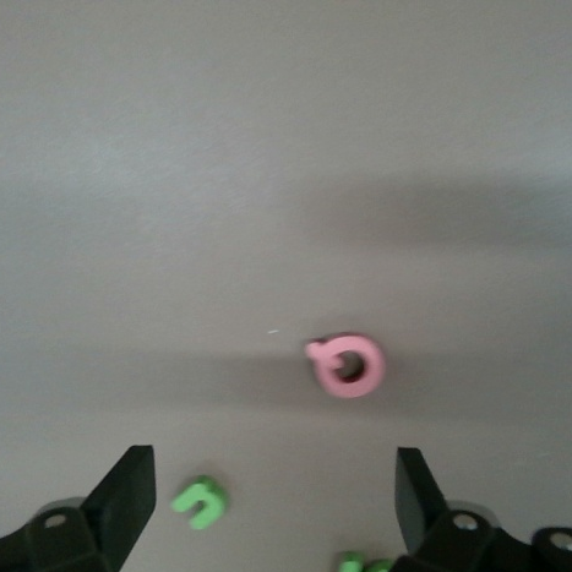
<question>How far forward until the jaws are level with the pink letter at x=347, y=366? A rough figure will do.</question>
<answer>Something like 8 centimetres.</answer>
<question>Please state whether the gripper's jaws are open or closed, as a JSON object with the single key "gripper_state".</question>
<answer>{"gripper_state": "open"}</answer>
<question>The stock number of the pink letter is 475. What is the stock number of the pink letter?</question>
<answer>The stock number of the pink letter is 475.</answer>
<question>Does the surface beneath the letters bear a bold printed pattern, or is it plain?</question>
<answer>The surface is plain, without any bold printed pattern.</answer>
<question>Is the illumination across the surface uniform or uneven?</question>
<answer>The illumination is uneven, with soft darker bands crossing the surface.</answer>
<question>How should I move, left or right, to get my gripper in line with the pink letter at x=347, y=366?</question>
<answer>Right.</answer>
